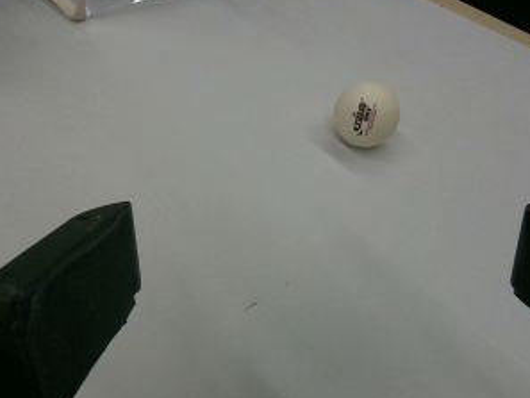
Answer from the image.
the white table tennis ball width across (millimeters): 37
